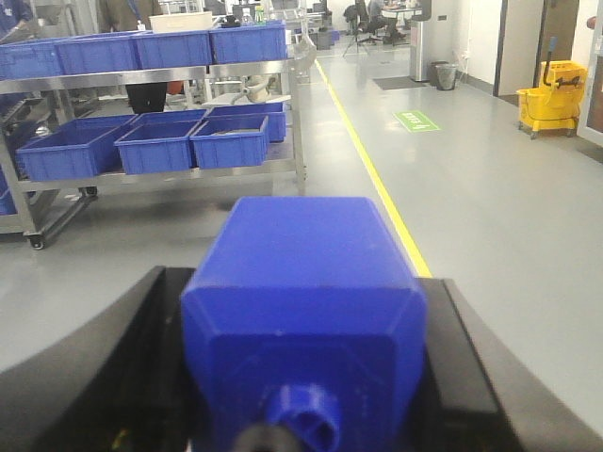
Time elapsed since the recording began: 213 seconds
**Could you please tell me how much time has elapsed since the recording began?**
The time elapsed since the recording began is 213 seconds.

**For my depth test, please say which of point (129, 232) and the blue block at (306, 268) is the farther object.**
point (129, 232)

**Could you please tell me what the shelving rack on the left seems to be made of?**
Metal, by the look of it

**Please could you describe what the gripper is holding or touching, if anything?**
The gripper appears to be holding a glossy object with rounded corners and a small round protrusion at the bottom.

**Could you tell me how far apart the blue block at (306, 268) and point (118, 178) really are?**
approx. 2.23 m

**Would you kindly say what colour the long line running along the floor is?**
The long line on the floor is yellow.

